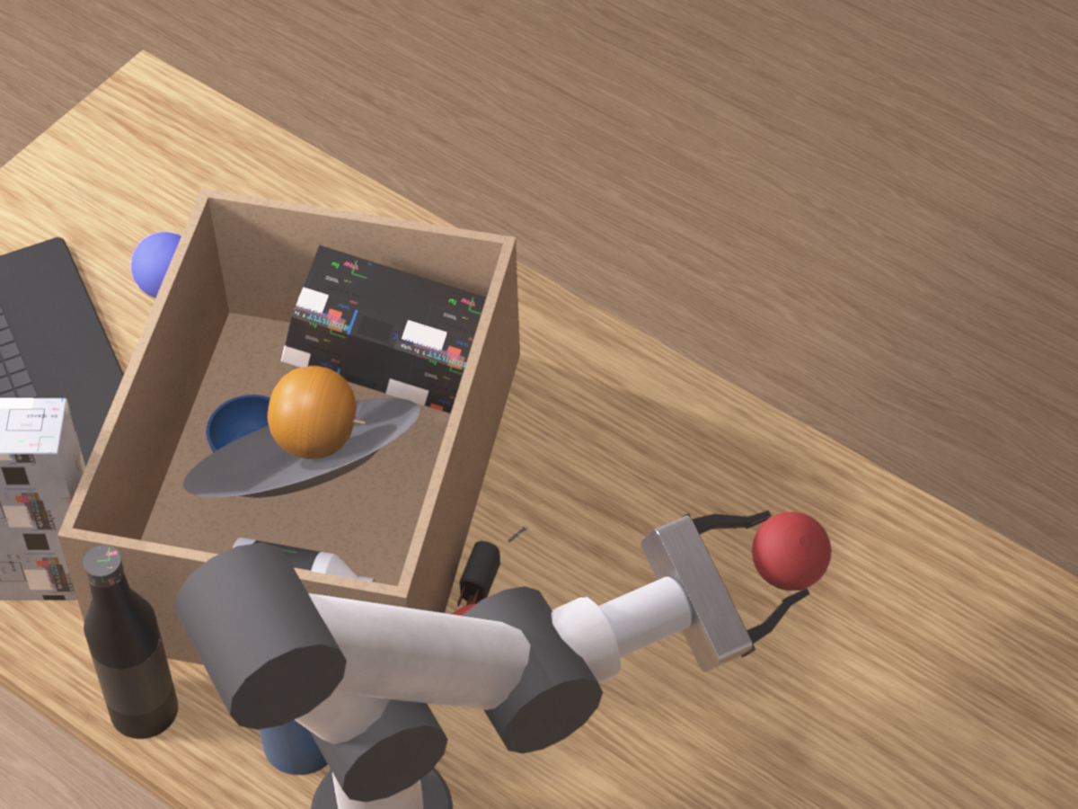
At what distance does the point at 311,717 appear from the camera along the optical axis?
181.4 centimetres

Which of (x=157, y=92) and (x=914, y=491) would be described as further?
(x=157, y=92)

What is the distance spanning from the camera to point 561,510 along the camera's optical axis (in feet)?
7.412

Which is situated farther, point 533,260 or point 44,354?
point 533,260

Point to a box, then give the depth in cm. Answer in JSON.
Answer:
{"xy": [384, 328], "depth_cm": 220.4}

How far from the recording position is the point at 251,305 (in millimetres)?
2390

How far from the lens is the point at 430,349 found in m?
2.201

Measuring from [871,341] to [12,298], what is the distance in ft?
4.965

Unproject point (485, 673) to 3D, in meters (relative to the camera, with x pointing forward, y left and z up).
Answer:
(1.886, 0.041, -0.207)

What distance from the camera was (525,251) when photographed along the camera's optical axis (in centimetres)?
366.6

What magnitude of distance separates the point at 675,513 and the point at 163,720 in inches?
19.70

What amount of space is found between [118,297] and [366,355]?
34.7 cm

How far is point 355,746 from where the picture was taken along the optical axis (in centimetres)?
185.6

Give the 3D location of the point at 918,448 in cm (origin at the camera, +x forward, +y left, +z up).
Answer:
(342.8, -53.0, -6.2)

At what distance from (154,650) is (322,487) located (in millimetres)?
295

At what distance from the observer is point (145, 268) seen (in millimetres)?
2376

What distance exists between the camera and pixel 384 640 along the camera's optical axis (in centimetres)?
180.5

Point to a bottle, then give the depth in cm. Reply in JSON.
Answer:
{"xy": [127, 650], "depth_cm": 201.0}
